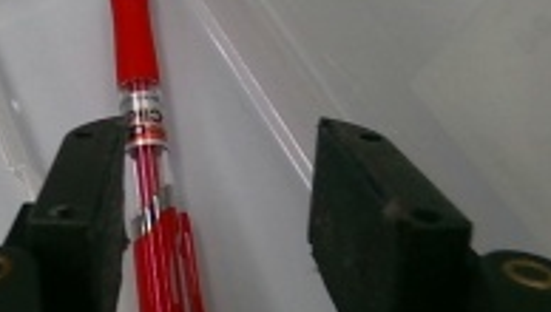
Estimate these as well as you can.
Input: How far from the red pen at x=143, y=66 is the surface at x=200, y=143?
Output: roughly 2.6 cm
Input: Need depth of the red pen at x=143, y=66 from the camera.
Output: It's 16.2 cm away.
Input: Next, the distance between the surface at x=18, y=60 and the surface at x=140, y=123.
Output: That's roughly 5.0 cm.
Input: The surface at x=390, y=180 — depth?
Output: Around 8.4 cm.
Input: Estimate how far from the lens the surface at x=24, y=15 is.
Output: Around 18.0 cm.
